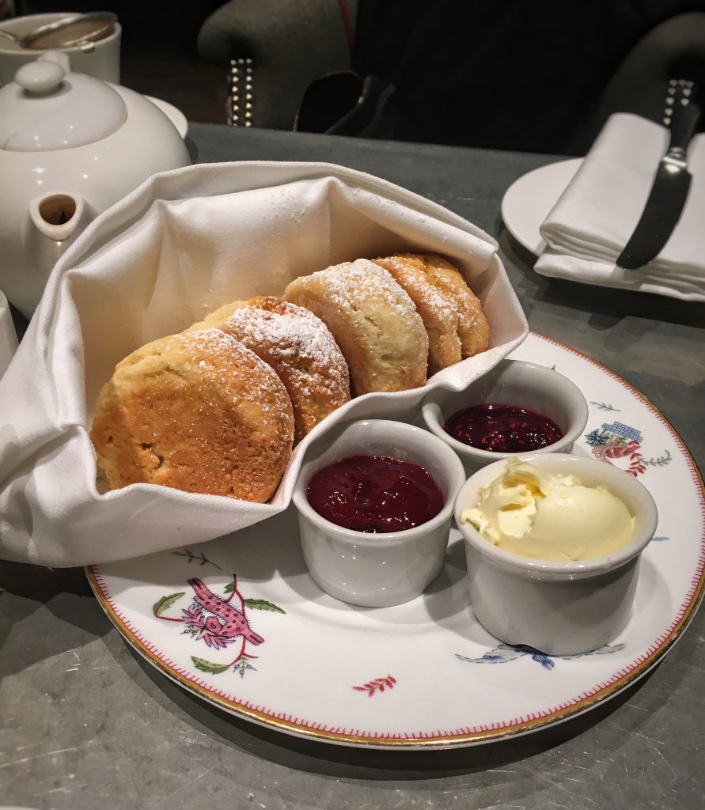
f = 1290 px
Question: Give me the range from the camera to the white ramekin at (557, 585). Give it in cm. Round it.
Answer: 40

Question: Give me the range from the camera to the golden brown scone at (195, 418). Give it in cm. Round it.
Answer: 43

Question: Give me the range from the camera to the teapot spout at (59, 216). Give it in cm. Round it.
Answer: 50

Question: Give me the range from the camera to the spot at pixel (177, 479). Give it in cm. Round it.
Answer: 43

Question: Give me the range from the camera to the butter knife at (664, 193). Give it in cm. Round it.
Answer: 63

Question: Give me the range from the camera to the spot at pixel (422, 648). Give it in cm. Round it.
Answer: 41

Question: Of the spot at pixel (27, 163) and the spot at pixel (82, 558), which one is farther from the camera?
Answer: spot at pixel (27, 163)

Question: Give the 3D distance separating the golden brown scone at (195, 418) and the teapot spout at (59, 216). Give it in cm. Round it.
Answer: 12

